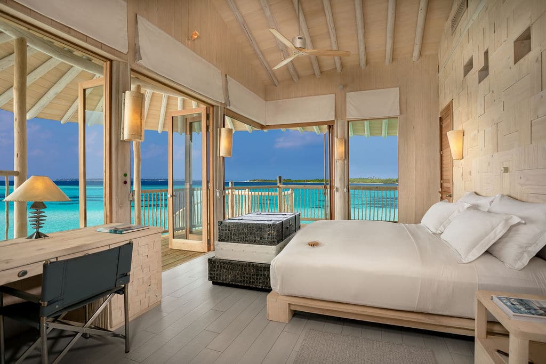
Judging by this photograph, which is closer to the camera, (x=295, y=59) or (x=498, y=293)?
(x=498, y=293)

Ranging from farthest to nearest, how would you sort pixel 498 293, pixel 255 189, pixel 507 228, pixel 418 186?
1. pixel 255 189
2. pixel 418 186
3. pixel 507 228
4. pixel 498 293

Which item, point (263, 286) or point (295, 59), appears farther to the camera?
point (295, 59)

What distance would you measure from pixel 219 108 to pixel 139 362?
365 centimetres

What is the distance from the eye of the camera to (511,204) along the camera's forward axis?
217 cm

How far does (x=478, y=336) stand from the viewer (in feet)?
5.17

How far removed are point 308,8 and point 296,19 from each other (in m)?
0.24

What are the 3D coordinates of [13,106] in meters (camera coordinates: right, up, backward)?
(-1.98, 0.57, -2.17)

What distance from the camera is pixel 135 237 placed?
228 cm

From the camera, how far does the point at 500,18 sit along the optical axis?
258cm

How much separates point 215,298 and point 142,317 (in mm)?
650

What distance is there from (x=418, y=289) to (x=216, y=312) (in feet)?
5.26

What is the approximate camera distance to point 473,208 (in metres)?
2.51

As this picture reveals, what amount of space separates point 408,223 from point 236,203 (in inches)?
138

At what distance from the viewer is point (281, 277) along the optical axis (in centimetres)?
221

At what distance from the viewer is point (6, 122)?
2162 millimetres

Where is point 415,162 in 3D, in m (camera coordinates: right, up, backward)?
(2.66, 0.37, -5.34)

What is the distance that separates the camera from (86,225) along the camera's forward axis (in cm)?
275

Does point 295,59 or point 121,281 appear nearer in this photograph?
point 121,281

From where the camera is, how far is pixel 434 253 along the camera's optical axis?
2045 millimetres

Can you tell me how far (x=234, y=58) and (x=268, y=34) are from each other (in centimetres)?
72

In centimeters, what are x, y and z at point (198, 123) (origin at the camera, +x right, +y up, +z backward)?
(-121, 95, -462)

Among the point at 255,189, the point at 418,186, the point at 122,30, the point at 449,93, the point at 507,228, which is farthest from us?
the point at 255,189
